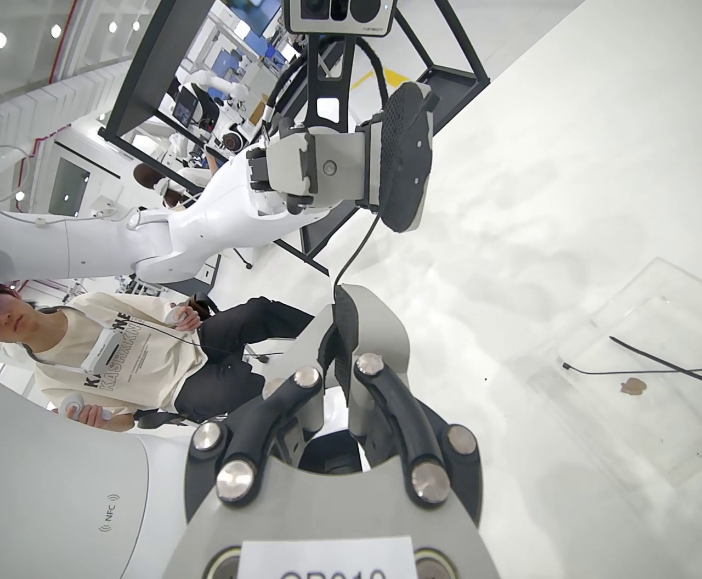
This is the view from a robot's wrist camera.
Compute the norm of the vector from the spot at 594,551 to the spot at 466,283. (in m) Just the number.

0.215

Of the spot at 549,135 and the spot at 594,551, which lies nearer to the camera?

spot at 594,551

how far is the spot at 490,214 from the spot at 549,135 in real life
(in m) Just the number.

0.111

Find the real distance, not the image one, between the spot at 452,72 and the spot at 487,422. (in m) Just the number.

0.978

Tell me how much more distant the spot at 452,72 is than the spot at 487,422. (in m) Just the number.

0.542

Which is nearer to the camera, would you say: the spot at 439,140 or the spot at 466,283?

spot at 466,283

